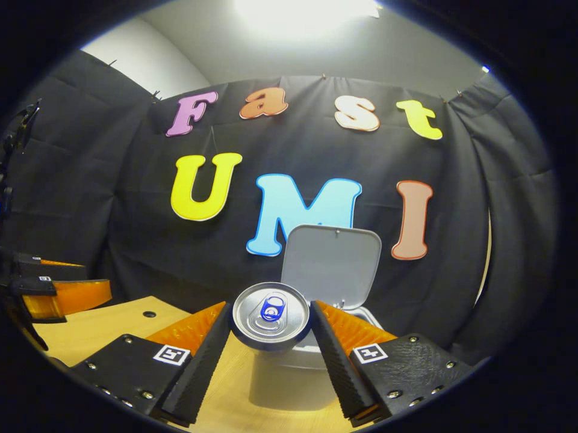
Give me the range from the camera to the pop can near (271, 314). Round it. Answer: The camera is 12 centimeters from the pop can near (271, 314).
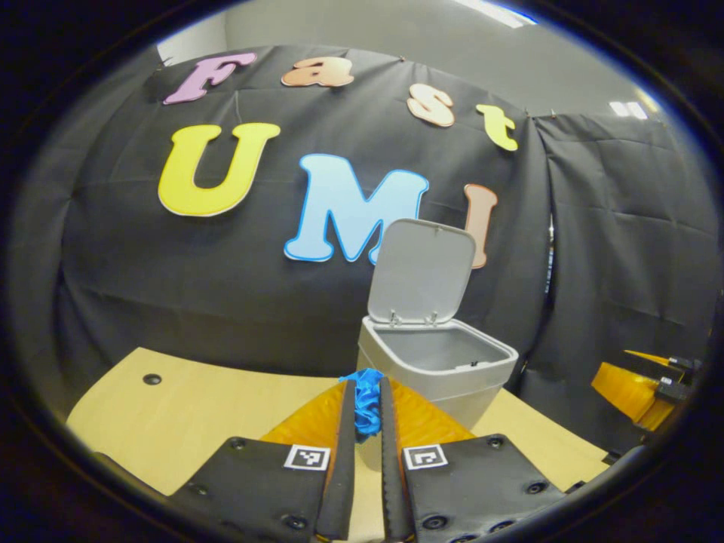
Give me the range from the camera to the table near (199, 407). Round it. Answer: The camera is 37 centimeters from the table near (199, 407).
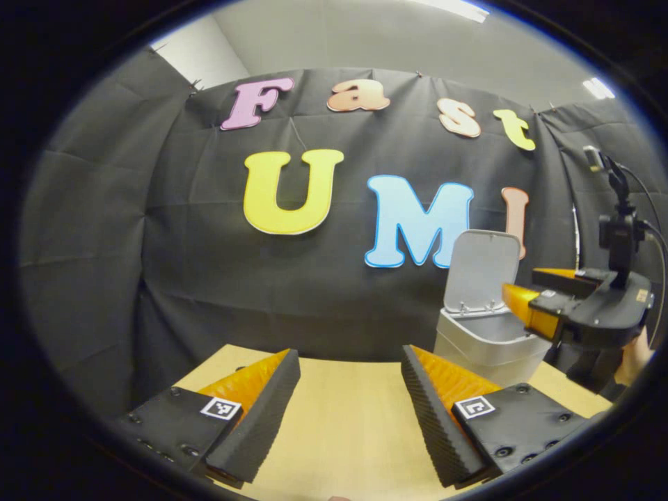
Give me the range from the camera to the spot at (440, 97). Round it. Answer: The camera is 67 centimeters from the spot at (440, 97).
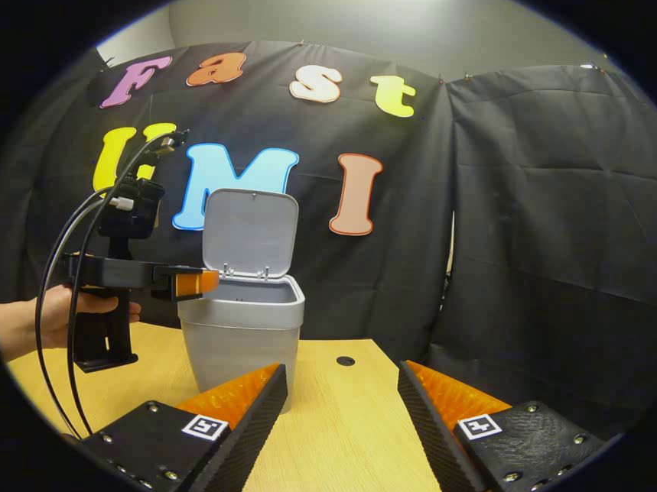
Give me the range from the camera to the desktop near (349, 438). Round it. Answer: The camera is 29 centimeters from the desktop near (349, 438).
